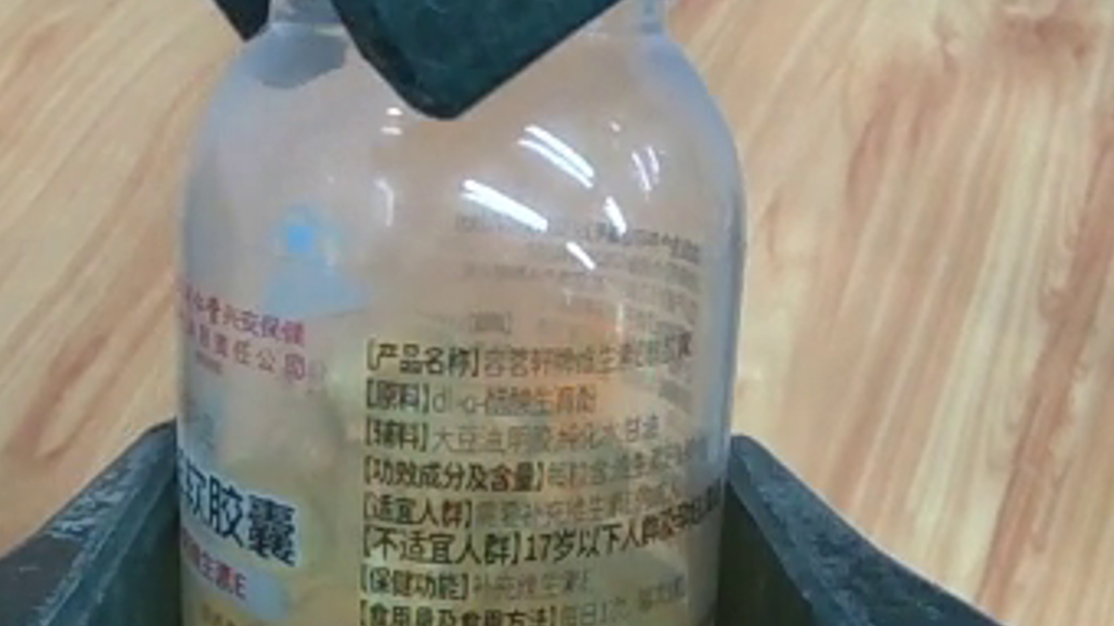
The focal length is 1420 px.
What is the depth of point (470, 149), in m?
0.109
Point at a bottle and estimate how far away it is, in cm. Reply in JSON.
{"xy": [460, 286], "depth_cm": 10.8}
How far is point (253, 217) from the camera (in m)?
0.112
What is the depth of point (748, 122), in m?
0.565
